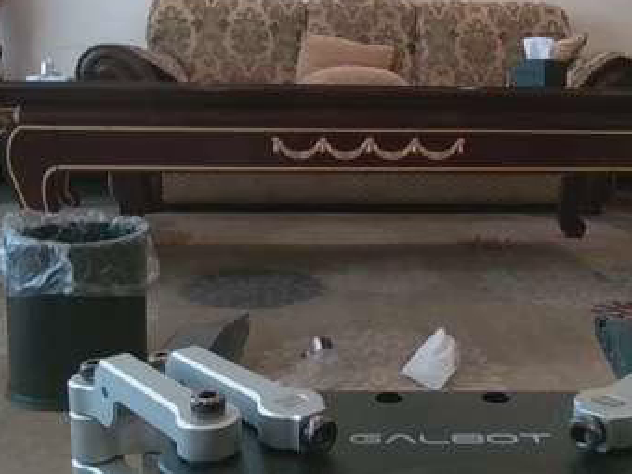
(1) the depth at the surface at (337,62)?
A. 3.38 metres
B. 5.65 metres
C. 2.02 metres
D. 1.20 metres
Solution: A. 3.38 metres
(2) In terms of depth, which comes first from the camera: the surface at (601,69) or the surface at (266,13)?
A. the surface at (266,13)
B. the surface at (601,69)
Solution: B. the surface at (601,69)
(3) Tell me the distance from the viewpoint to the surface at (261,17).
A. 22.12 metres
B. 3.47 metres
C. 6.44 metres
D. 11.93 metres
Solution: B. 3.47 metres
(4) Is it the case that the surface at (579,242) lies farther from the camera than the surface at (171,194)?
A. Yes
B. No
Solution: B. No
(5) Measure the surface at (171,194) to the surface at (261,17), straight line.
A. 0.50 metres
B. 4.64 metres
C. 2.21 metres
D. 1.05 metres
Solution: D. 1.05 metres
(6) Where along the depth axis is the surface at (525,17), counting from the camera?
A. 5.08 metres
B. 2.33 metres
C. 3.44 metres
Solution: C. 3.44 metres
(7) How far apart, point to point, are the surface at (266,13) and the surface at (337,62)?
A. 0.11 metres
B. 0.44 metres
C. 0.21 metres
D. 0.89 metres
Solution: B. 0.44 metres
